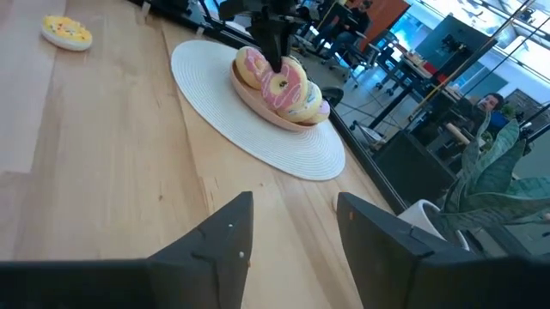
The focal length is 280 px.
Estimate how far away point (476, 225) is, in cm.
36.8
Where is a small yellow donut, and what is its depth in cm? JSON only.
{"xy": [251, 61], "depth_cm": 49.1}
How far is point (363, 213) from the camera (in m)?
0.085
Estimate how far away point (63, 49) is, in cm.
31.8
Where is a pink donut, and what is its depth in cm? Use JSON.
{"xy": [285, 84], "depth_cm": 46.4}
